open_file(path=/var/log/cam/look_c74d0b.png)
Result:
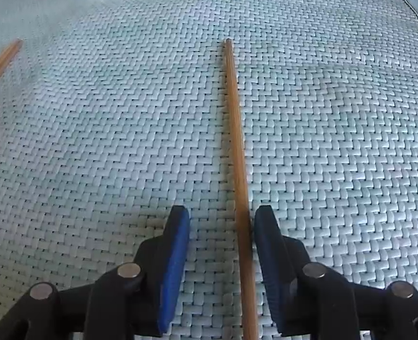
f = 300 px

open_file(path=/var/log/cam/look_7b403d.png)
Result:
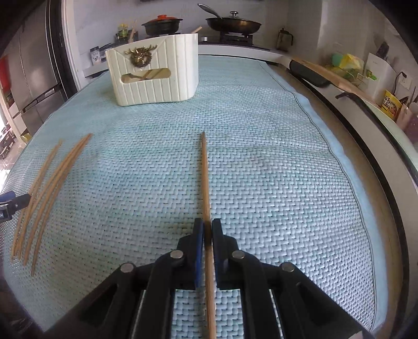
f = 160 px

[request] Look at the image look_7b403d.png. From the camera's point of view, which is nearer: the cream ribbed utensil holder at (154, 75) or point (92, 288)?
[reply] Point (92, 288) sits closer.
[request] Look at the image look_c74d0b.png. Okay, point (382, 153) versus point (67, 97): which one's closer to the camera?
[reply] It's point (382, 153).
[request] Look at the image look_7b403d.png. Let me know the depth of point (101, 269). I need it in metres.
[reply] The depth is 0.100 meters.
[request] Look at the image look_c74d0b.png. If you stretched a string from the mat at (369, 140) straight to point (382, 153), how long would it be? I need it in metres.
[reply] Straight line: 0.011 meters.
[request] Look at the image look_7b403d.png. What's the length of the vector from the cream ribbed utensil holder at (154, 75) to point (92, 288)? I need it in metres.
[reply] Roughly 0.300 meters in a straight line.
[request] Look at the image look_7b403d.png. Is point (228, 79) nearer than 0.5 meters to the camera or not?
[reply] Yes.
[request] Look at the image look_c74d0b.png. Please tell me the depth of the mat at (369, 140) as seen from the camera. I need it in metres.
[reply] It's about 0.149 meters away.
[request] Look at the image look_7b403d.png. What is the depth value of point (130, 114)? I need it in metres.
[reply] Depth: 0.240 meters.
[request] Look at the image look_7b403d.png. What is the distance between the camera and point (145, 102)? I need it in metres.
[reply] The camera is 0.259 meters from point (145, 102).
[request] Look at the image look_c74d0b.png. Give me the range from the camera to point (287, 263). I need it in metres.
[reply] Around 0.085 meters.
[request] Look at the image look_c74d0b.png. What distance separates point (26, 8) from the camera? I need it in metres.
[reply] Point (26, 8) sits about 0.256 meters away.
